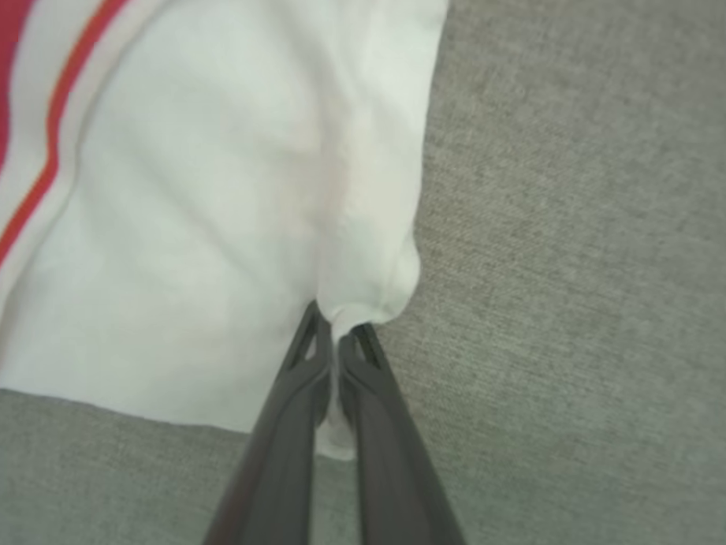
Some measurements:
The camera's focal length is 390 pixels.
Input: Point x=185, y=330 is how far from the camera? Roughly is fine. Tell me briefly.
Output: Close to 10 centimeters.
Input: Need depth of point x=80, y=306 from the camera. Roughly is fine. Tell me briefly.
Output: Approximately 9 centimeters.
Input: In three-dimensional space, how far apart are point x=241, y=412 and point x=185, y=330? Roughly is fine. Tell me briefly.
Output: Best guess: 3 centimeters.
Input: Range to point x=359, y=100? Roughly is fine. Answer in a sentence.
Output: It's roughly 9 centimeters from the lens.
Input: Give the depth of point x=528, y=126 relative to the camera. Roughly is fine. Tell me briefly.
Output: Approximately 10 centimeters.
Input: How far off is point x=420, y=276 from whoever took this picture? Roughly is fine. Answer in a sentence.
Output: The depth is 10 centimeters.
